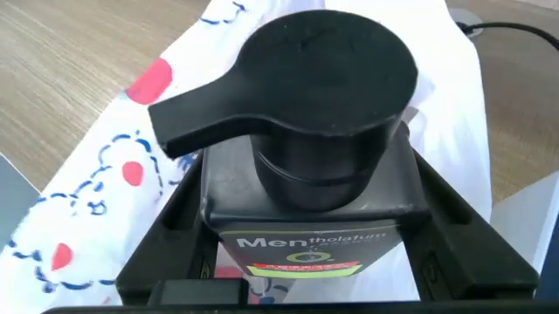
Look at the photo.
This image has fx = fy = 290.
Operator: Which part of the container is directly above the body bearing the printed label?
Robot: The pump top with a spout.
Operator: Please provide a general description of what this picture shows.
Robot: A Mentholatum Men container with a black pump top is positioned between the black jaws of a gripper, above a white patterned material and a wood-grain surface.
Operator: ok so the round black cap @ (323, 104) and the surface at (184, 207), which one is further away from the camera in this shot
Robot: surface at (184, 207)
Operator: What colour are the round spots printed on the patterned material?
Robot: The round spots are red.
